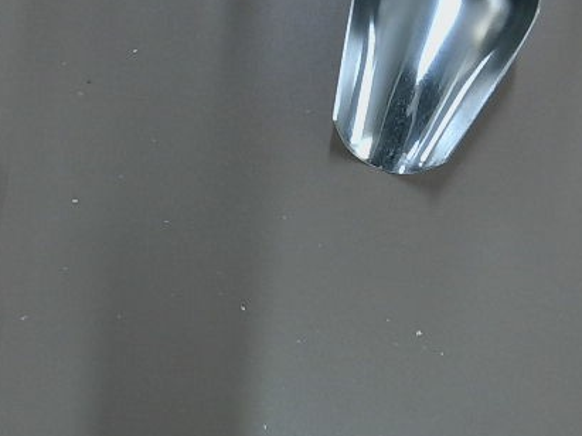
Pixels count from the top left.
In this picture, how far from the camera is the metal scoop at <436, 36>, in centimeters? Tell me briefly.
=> The estimated depth of the metal scoop at <436, 36> from the camera is 35.7cm.
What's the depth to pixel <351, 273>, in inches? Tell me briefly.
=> In this image, the depth of pixel <351, 273> is roughly 14.9in.
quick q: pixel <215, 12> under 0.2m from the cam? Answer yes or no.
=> no
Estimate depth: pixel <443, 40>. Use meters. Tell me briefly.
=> The distance from the camera to pixel <443, 40> is 0.357m.
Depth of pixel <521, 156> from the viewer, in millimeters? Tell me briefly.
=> The range from the camera to pixel <521, 156> is 377mm.
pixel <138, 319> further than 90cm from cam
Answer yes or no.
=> no
